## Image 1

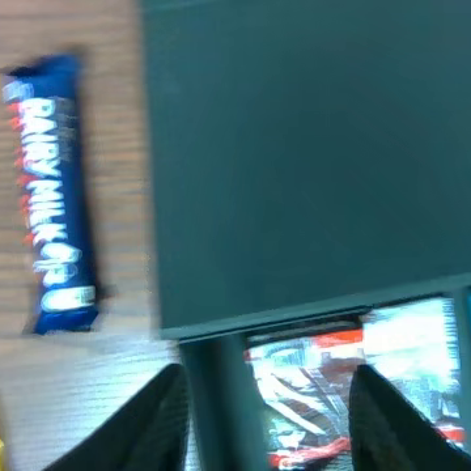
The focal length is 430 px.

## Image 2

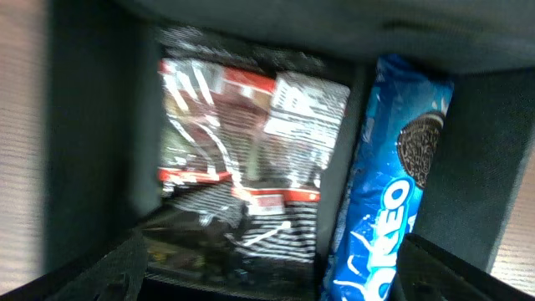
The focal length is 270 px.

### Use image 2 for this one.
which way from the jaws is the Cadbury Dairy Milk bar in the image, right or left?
right

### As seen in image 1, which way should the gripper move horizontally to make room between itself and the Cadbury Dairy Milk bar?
right

